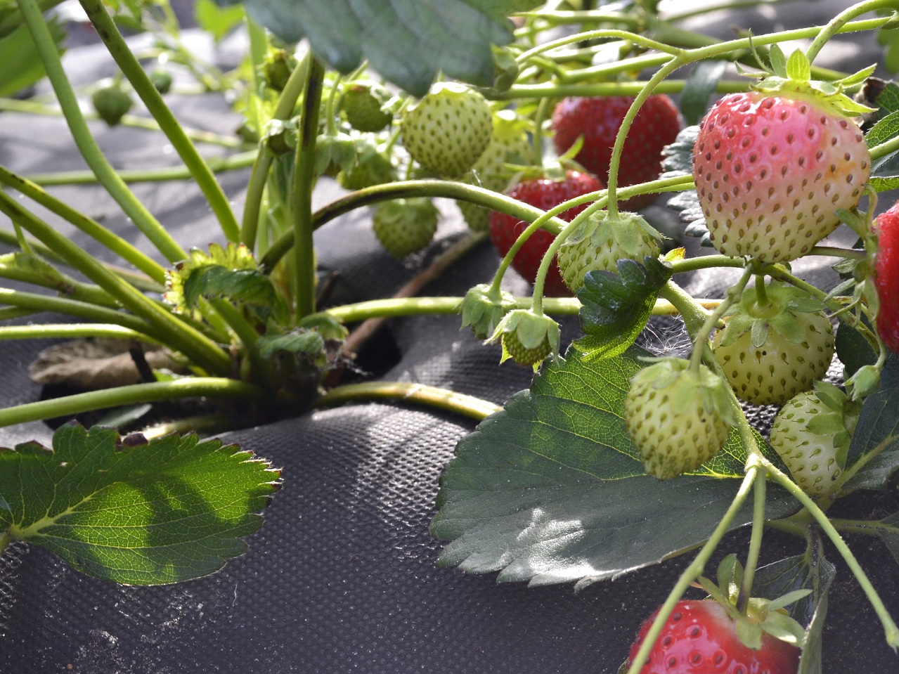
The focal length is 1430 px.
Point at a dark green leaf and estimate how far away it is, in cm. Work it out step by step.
Position in the image: (576, 486)
Opposite edges: (441, 490), (785, 493)
Span in the image = sqrt((785 - 441)^2 + (493 - 490)^2) = 344 px
Physical span ≈ 6.8 cm
Depth = focal length * physical span / span in the image = 1430 * 6.8 / 344 = 28.3 cm
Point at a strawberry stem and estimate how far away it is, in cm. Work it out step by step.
Position in the image: (305, 194)
Opposite edges: (301, 318), (314, 59)
Span in the image = sqrt((314 - 301)^2 + (318 - 59)^2) = 259 px
Physical span ≈ 6.1 cm
Depth = focal length * physical span / span in the image = 1430 * 6.1 / 259 = 33.7 cm
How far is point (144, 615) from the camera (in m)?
0.301
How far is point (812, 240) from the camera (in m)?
0.259
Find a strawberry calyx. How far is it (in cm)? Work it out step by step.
Position in the image: (815, 89)
Opposite edges: (762, 79), (874, 110)
Span in the image = sqrt((874 - 762)^2 + (110 - 79)^2) = 116 px
Physical span ≈ 2.1 cm
Depth = focal length * physical span / span in the image = 1430 * 2.1 / 116 = 25.9 cm
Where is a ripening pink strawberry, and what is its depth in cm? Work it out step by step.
Position in the image: (777, 172)
Opposite edges: (708, 224), (849, 118)
Span in the image = sqrt((849 - 708)^2 + (224 - 118)^2) = 176 px
Physical span ≈ 3.2 cm
Depth = focal length * physical span / span in the image = 1430 * 3.2 / 176 = 26.0 cm
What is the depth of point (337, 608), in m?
0.300
